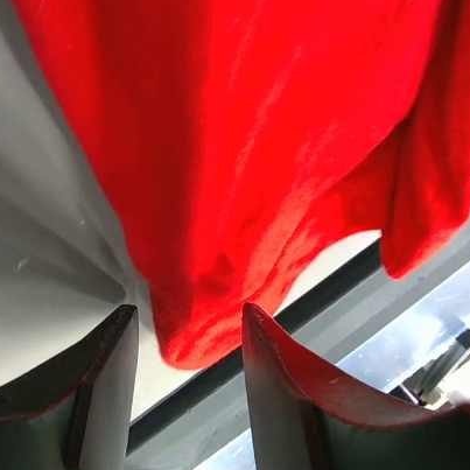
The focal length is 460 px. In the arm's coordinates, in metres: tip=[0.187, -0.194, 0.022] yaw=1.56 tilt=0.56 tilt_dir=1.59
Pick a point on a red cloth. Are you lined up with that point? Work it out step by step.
Red cloth: pixel (258, 119)
Spot straight below the gripper: (188, 315)
Offset right in the picture ≈ 0.021 m
Offset up in the picture ≈ 0.064 m
Picture right, in the arm's axes = (cos(yaw), sin(yaw)) = (cos(1.56), sin(1.56)) = (0.011, 1.000)
Picture up, in the arm's axes = (-sin(yaw), cos(yaw)) = (-1.000, 0.011)
Move = offset right · picture right + offset up · picture up = 0.021 · (0.011, 1.000) + 0.064 · (-1.000, 0.011) = (-0.064, 0.022) m
Goal = tip + move = (0.187, -0.194) + (-0.064, 0.022) = (0.123, -0.172) m
Length of the move = √((-0.064)² + 0.022²) = 0.068 m
Lined up (within 0.02 m)? 0.068 ≥ 0.02, so no
